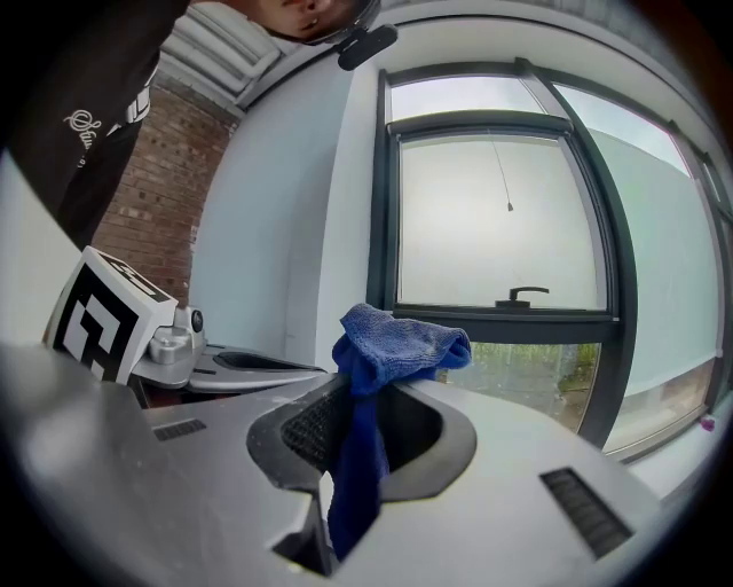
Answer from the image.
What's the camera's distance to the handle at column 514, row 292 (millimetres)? 472
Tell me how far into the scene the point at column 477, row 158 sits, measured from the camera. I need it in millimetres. 543
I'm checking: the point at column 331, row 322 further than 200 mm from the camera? yes
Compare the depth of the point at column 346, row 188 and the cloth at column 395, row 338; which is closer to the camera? cloth at column 395, row 338
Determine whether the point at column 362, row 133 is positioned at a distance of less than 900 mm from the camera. yes
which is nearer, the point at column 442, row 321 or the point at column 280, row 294 point at column 280, row 294
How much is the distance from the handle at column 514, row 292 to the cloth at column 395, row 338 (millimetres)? 597
